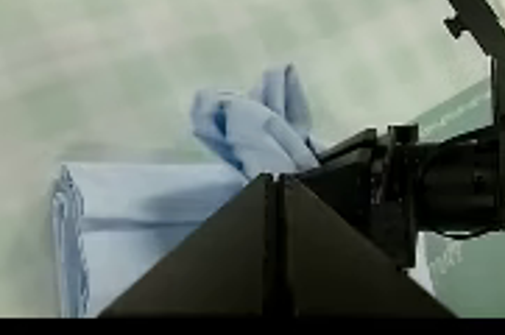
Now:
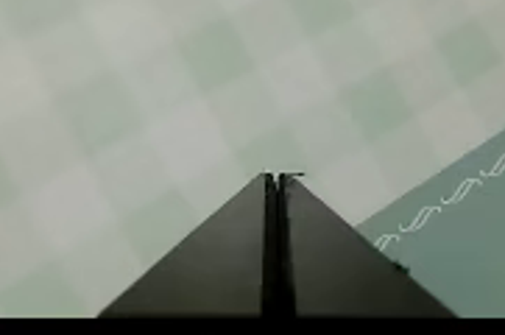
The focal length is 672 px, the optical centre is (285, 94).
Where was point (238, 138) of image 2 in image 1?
out of view
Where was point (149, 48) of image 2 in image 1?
out of view
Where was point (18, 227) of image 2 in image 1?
out of view
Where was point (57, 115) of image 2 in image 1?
out of view
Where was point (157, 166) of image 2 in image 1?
out of view
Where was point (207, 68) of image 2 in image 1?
out of view
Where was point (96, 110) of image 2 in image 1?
out of view
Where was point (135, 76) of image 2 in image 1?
out of view
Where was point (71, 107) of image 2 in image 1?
out of view
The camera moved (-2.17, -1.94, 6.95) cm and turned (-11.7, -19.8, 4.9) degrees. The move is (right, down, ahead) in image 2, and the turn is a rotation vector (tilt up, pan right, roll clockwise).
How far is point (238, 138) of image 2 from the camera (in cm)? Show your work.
In image 1: out of view, so can't triangulate
Depth ~ 39.6 cm
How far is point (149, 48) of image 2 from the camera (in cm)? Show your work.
In image 1: out of view, so can't triangulate
Depth ~ 39.0 cm
